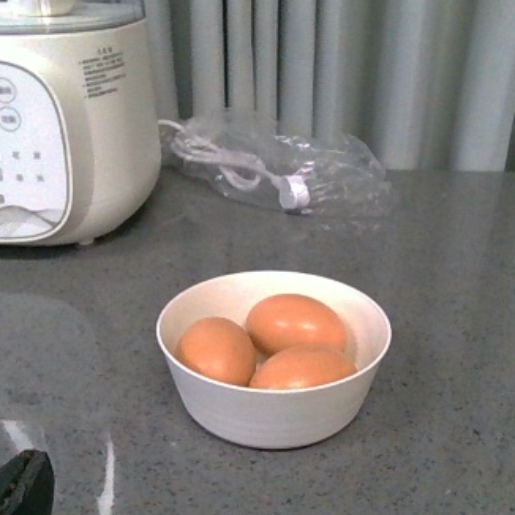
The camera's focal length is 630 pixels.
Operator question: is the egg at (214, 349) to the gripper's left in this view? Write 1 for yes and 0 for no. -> 1
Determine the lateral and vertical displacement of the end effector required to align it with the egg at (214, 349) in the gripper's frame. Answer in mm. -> To line the gripper up with the egg at (214, 349) in its own frame, it should move 24 mm left and 97 mm down.
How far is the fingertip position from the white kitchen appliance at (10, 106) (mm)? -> Around 407 mm to the white kitchen appliance at (10, 106).
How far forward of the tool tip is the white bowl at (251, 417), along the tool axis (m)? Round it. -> 0.15 m or so.
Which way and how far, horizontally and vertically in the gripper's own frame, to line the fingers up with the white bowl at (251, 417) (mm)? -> Aligning the claw with the white bowl at (251, 417) in the gripper frame takes 5 mm left and 109 mm down.
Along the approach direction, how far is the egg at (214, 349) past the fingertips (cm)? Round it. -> Something like 19 cm.
